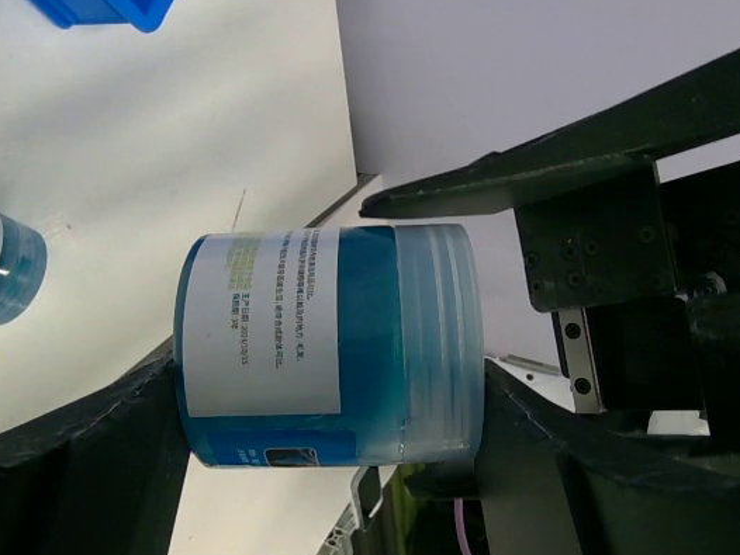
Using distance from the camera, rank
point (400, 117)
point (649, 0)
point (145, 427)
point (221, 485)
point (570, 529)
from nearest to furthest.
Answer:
1. point (570, 529)
2. point (145, 427)
3. point (649, 0)
4. point (221, 485)
5. point (400, 117)

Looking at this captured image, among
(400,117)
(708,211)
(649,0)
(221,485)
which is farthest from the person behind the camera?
(400,117)

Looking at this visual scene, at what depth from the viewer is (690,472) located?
0.230 ft

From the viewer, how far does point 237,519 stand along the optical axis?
64.4 cm

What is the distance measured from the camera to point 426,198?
148 millimetres

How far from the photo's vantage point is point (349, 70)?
0.729 metres

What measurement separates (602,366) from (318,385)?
0.122m

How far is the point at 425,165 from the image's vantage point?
753 millimetres

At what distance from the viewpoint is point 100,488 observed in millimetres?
87

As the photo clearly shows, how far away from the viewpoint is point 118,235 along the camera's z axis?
433 mm

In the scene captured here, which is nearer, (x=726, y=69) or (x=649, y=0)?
(x=726, y=69)

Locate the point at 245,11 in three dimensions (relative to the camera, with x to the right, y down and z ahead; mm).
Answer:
(-115, -245, 514)

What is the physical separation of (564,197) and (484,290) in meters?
0.638

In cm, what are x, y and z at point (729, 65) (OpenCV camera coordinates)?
(9.1, -5.3, 14.2)

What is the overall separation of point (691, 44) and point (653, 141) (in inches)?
19.94

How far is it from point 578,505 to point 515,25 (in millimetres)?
631

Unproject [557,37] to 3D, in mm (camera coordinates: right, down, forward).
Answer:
(199, -255, 599)

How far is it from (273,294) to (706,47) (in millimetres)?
589

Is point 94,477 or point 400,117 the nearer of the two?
point 94,477

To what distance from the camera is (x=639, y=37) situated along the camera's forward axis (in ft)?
1.856

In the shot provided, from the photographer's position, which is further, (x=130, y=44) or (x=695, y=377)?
(x=130, y=44)

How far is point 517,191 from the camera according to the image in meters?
0.158

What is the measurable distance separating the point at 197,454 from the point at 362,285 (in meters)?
0.056
